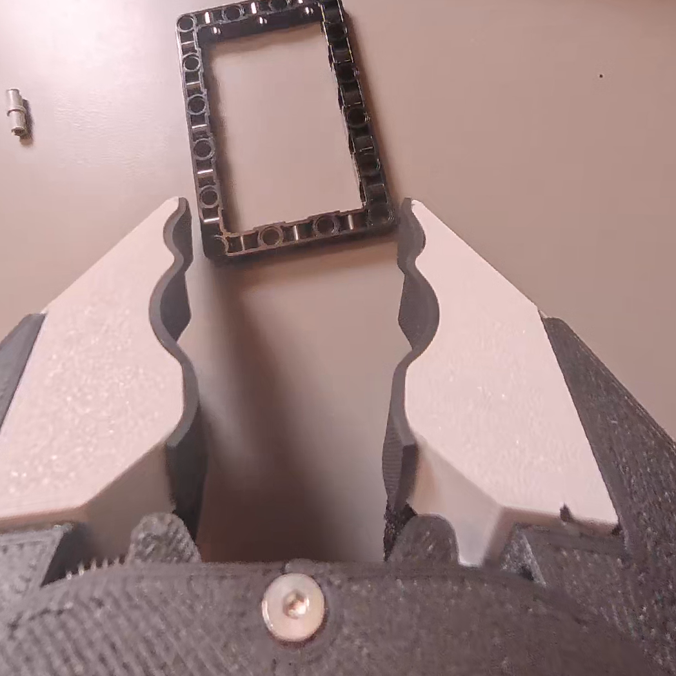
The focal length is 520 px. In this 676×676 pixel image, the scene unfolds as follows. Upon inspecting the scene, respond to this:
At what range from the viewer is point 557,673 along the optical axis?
0.175 ft

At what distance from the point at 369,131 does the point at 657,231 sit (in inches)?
3.42

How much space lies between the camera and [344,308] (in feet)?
0.494

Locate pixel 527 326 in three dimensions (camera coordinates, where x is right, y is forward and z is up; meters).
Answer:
(0.032, 0.094, 0.004)

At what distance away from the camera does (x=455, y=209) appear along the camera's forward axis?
6.06 inches

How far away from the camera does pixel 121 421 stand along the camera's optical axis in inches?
2.90

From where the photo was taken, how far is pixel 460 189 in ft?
0.507

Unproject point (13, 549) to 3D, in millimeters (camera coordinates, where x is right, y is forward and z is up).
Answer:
(-37, 60, -23)

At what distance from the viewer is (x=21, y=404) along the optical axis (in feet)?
0.244

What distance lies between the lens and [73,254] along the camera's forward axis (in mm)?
153

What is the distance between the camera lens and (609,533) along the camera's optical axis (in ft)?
0.224

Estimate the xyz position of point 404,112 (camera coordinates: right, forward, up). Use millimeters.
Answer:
(21, 158, 74)

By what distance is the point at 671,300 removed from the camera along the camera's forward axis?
0.491 feet
